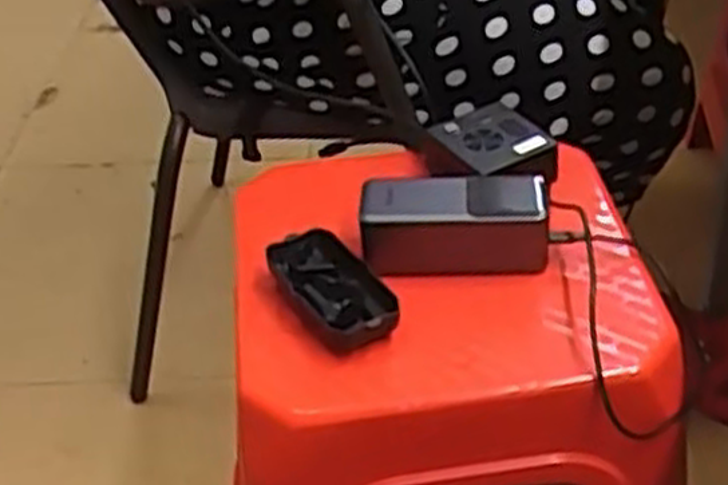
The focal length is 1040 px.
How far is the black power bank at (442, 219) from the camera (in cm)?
74.4
